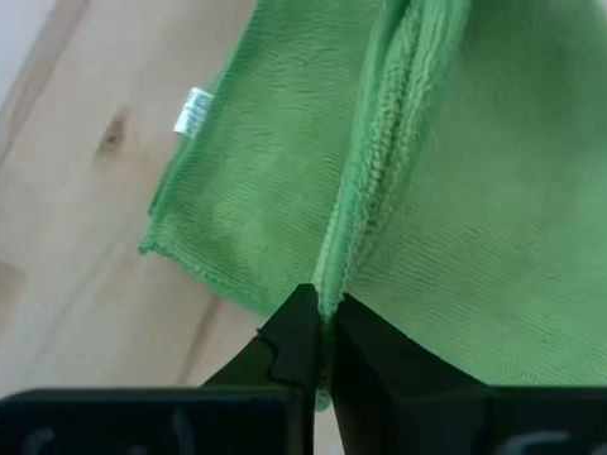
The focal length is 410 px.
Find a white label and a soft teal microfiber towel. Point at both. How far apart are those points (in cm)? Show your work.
White label: at (197, 103), depth ≈ 17.2 cm
Soft teal microfiber towel: at (428, 166), depth ≈ 16.5 cm
Offset in the image plane ≈ 9.8 cm
Depth offset = 17.2 - 16.5 = 0.7 cm
Distance = √(offset in the image plane² + depth offset²) = √(9.8² + 0.7²) = 9.8 cm
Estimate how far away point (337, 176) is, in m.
0.165
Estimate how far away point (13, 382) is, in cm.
17.1
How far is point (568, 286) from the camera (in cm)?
16.8
